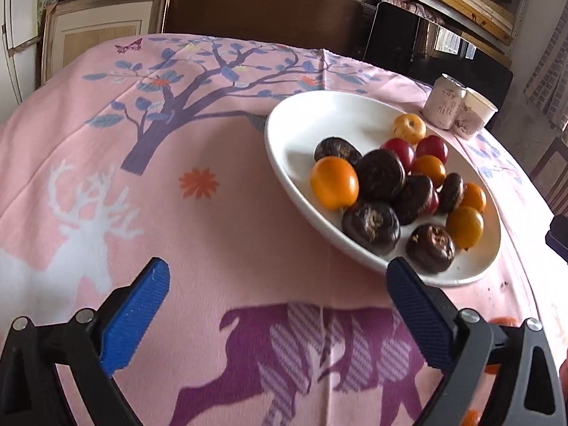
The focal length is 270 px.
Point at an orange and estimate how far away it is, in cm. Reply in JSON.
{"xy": [334, 184], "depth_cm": 18.0}
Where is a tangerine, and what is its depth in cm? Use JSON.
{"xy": [464, 223], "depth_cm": 18.2}
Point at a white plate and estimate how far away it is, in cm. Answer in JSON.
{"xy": [301, 121], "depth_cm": 26.3}
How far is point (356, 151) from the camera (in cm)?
22.9
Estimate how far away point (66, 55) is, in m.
0.817
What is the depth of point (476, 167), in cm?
33.1
